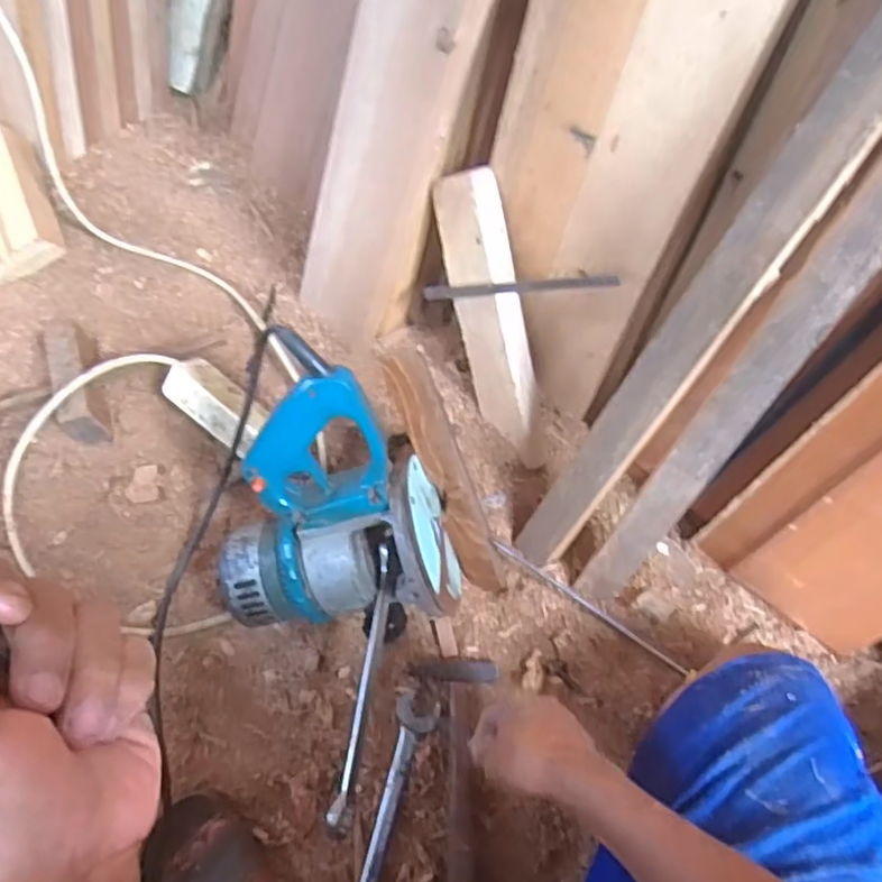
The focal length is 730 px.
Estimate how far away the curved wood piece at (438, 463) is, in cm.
73.6
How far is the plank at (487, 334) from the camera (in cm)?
79.6
